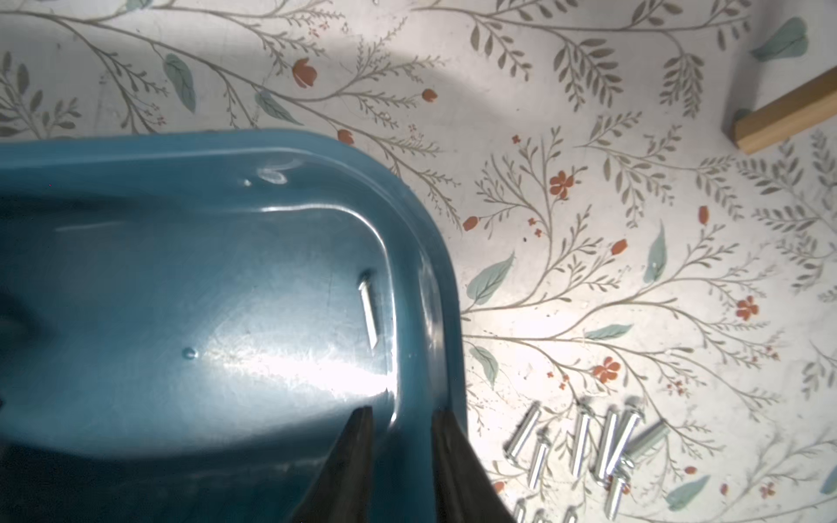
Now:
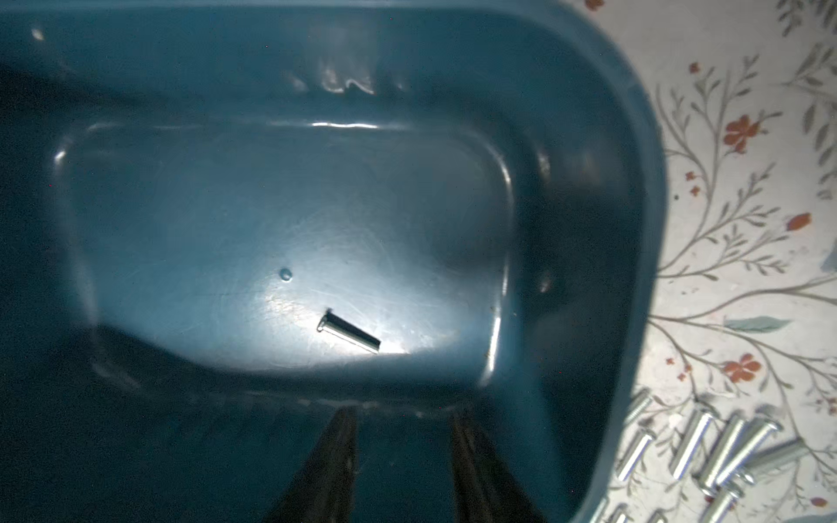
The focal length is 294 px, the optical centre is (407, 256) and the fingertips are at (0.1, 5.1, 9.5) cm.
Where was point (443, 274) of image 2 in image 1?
[342, 329]
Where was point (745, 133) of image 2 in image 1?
[564, 184]
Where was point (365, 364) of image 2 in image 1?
[281, 427]
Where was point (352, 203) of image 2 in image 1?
[245, 277]
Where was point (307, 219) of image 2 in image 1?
[204, 298]
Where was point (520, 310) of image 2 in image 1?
[414, 353]
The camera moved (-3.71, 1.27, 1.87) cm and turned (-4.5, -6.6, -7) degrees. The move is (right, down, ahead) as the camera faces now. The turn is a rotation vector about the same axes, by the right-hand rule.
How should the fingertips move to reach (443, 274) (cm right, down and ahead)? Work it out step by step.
Match in image 1: (342, 329)
Lens distortion: small
Without the rotation = (342, 329) rotated by (4.5, 6.6, 7) degrees = (371, 298)
Disparity in x = 371 - 443 = -72 px
Pixels from centre = 371 - 407 = -36 px
Depth = (focal length * move right - pixels from centre * move ahead) / disparity = (294 * (-3.71) - (-36) * 1.87) / (-72) = (-1090.74 - (-67.32)) / (-72) = -1023.42 / (-72) = 14.2 cm
Right of the camera = (x - centre x) * depth / focal length = (443 - 407) * 14.2 / 294 = 1.7 cm
Down from the camera = (y - centre y) * depth / focal length = (274 - 256) * 14.2 / 294 = 0.9 cm
Offset = (right, down, depth) - fingertips = (1.7, 0.9, 14.2) - (0.1, 5.1, 9.5) = (1.6, -4.2, 4.7) cm
Between the fingers? no
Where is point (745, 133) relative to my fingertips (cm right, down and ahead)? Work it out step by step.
Match in image 1: (564, 184)
Lens distortion: small
Without the rotation = (564, 184) rotated by (4.5, 6.6, 7) degrees = (625, 177)
Disparity in x = 625 - 745 = -120 px
Pixels from centre = 625 - 407 = 218 px
Depth = (focal length * move right - pixels from centre * move ahead) / disparity = (294 * (-3.71) - 218 * 1.87) / (-120) = (-1090.74 - 407.66) / (-120) = -1498.4 / (-120) = 12.5 cm
Right of the camera: about 14.4 cm
Down from the camera: about -4.9 cm
Offset = (right, down, depth) - fingertips = (14.4, -4.9, 12.5) - (0.1, 5.1, 9.5) = (14.3, -10.0, 3.0) cm
Between the fingers? no
